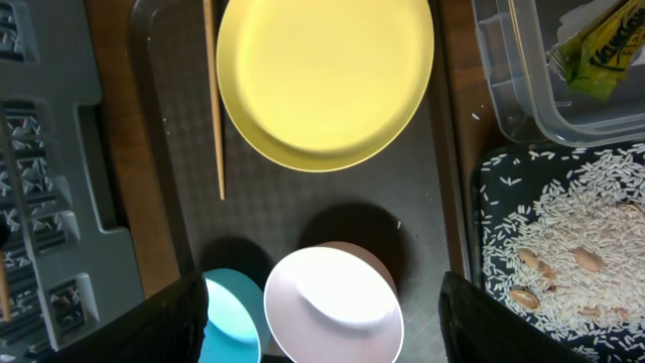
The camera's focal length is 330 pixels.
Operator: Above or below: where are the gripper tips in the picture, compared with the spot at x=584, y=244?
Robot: Below
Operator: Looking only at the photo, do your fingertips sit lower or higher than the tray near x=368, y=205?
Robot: Lower
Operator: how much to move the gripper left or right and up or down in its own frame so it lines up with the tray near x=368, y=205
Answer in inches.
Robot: Right by 1.6 inches, down by 2.6 inches
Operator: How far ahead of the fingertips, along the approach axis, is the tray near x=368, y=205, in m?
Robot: Approx. 0.178 meters
